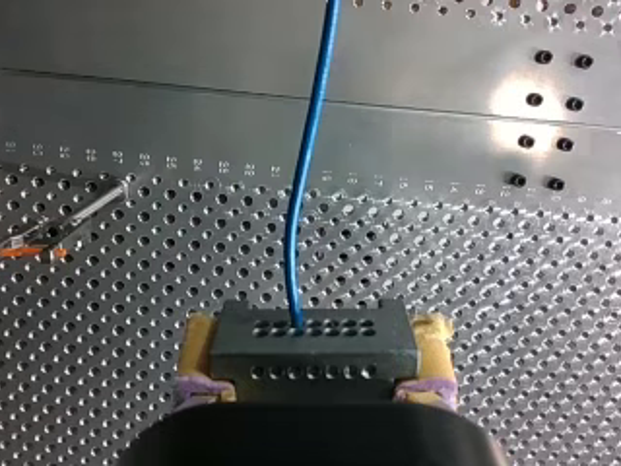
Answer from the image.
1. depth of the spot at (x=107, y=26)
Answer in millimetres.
420
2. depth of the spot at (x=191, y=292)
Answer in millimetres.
479
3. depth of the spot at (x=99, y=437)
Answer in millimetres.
513
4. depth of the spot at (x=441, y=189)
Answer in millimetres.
457
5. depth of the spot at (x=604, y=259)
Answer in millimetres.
474
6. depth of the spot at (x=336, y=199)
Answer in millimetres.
460
